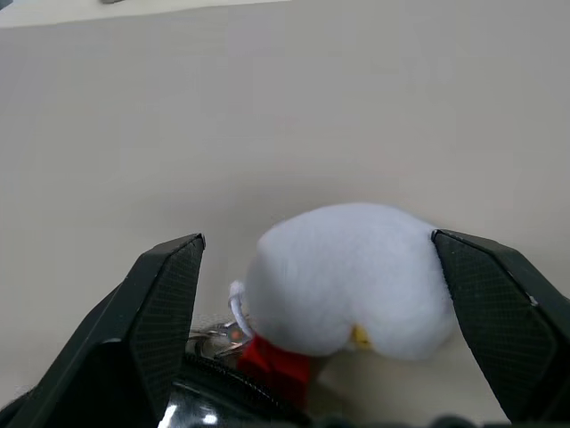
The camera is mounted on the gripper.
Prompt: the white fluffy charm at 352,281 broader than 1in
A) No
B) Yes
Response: B) Yes

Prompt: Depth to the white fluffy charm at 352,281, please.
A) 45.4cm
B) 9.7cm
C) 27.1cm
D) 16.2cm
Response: B) 9.7cm

